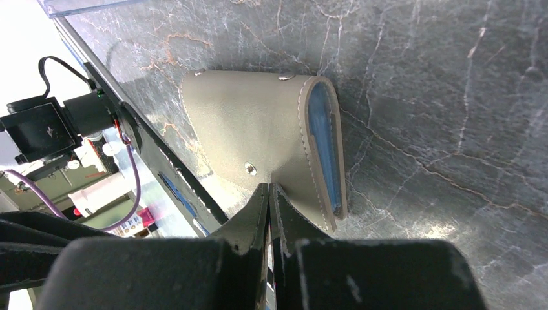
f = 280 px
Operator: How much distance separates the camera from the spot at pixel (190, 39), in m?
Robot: 0.176
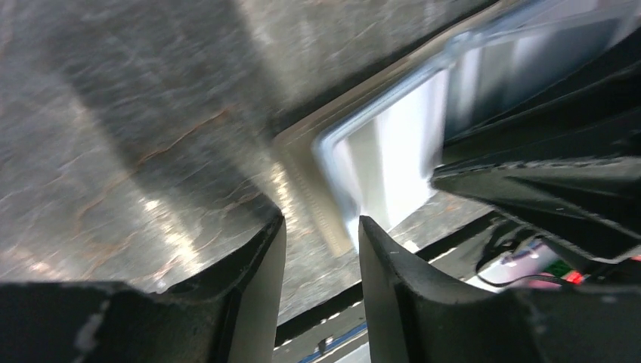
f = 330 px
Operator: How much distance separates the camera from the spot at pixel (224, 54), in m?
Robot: 0.090
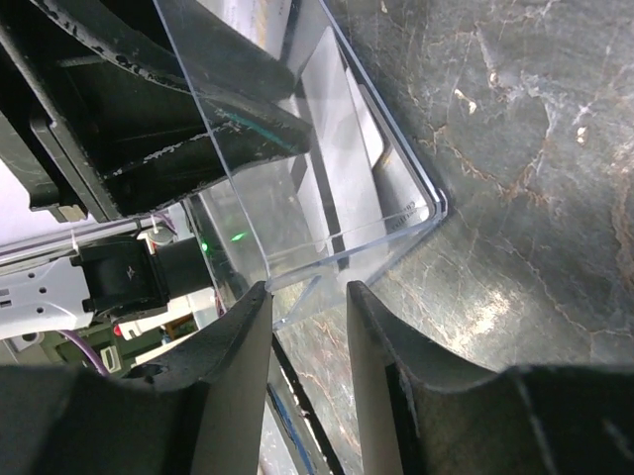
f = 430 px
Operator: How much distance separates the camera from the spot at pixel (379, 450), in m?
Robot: 0.077
